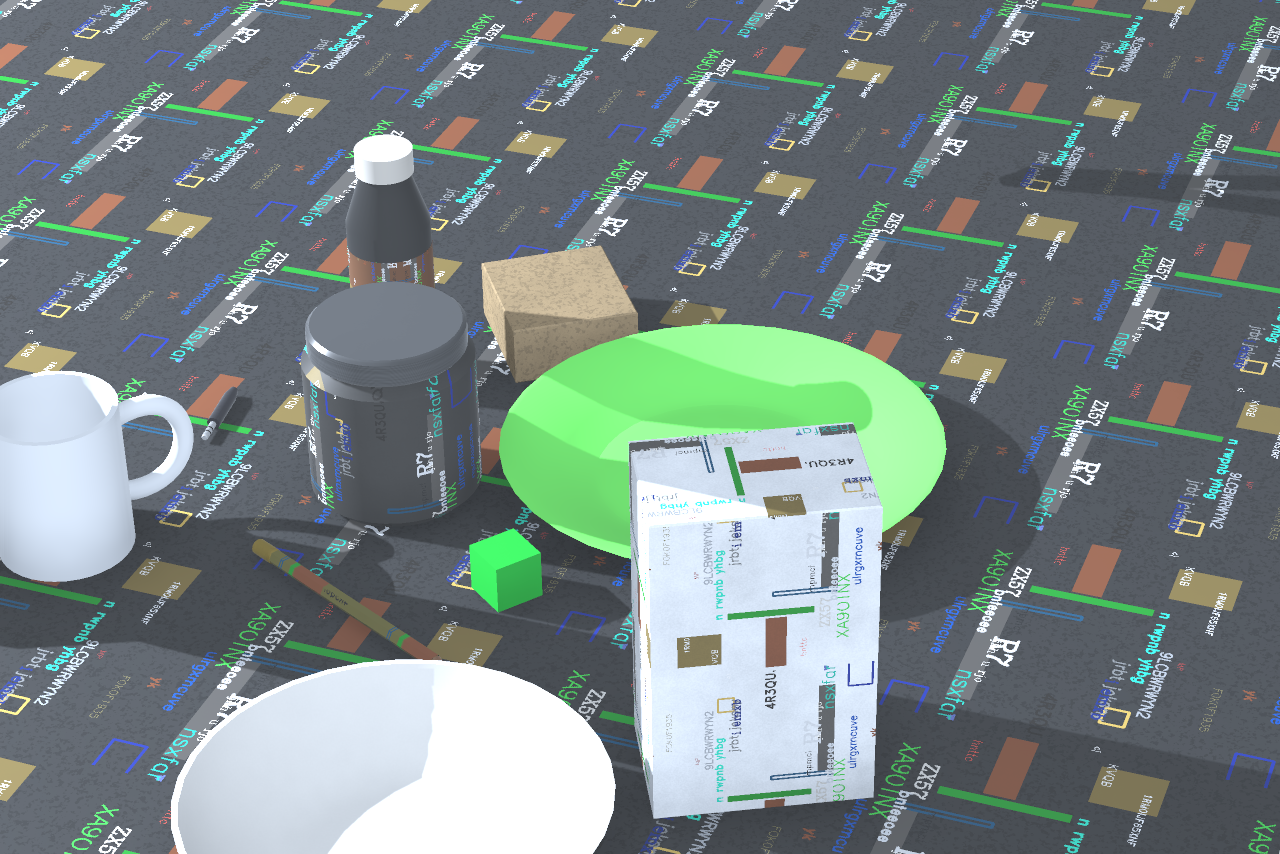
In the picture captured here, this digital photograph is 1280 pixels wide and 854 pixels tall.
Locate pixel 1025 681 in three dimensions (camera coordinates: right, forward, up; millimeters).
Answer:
(176, 1406, -116)

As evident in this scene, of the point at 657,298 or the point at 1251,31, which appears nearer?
the point at 657,298

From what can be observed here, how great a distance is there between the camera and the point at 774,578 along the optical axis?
126.7 centimetres

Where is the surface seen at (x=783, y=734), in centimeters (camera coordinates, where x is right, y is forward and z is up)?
(6.1, 131.2, -13.1)

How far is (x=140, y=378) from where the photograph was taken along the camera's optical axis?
5.376 feet

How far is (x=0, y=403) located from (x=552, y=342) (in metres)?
0.297

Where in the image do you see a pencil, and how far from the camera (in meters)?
(343, 601), 1.455 meters

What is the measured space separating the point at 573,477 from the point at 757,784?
10.32 inches

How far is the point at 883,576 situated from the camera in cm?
147.7

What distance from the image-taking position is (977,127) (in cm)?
186.5

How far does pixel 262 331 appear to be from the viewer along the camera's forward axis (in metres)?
1.677

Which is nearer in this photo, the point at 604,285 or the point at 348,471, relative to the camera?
the point at 348,471

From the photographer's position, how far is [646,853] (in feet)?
4.300

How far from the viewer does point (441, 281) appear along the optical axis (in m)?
1.720

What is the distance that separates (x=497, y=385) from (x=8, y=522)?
0.282m

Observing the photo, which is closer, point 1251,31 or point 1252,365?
point 1252,365

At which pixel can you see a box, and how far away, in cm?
(554, 307), 163.0 cm

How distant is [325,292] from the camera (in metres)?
1.712

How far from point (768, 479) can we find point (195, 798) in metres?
0.277
